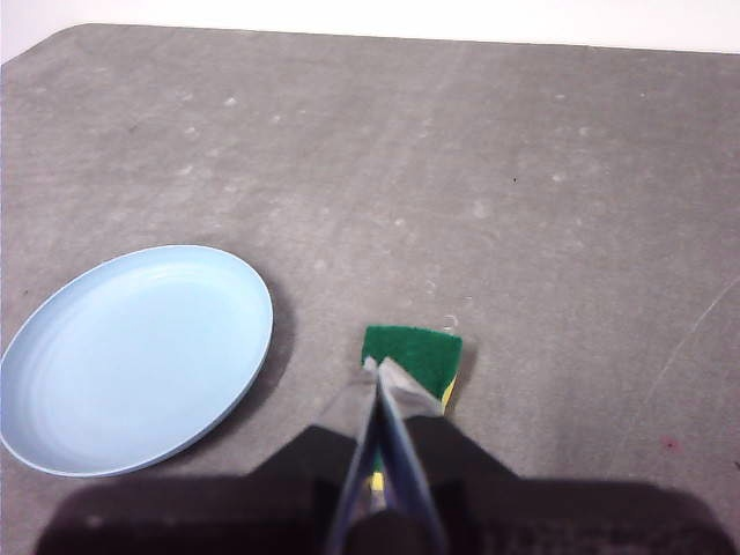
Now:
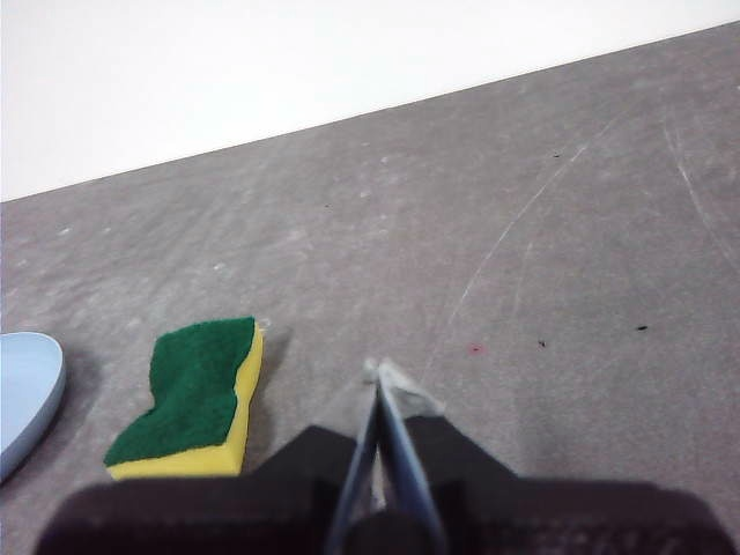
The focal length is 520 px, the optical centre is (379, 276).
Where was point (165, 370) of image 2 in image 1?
hidden
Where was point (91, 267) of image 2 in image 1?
[266, 169]
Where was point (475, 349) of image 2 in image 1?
[670, 445]
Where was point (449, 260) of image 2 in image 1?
[650, 316]
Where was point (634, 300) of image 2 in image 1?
out of view
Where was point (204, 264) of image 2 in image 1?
[384, 213]
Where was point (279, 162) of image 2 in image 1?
[459, 86]
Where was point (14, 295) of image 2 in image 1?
[191, 176]
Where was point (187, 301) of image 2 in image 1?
[371, 258]
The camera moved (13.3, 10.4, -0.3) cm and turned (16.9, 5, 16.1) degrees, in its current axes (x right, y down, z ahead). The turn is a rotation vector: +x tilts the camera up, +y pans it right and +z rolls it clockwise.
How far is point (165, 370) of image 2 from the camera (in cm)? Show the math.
In image 1: hidden, so can't triangulate
Estimated depth ~ 31.6 cm
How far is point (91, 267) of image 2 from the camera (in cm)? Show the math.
In image 1: (266, 169)
Lens distortion: small
Without the rotation = (266, 169) rotated by (-16.9, -5, -16.1) degrees = (215, 364)
Parallax in x = 215 - 91 = 124 px
Pixels from centre = 215 - 379 = -164 px
Depth = (focal length * move right - pixels from centre * move ahead) / parallax = (520 * 13.3 - (-164) * (-0.3)) / 124 = (6916 - 49.2) / 124 = 6866.8 / 124 = 55.4 cm
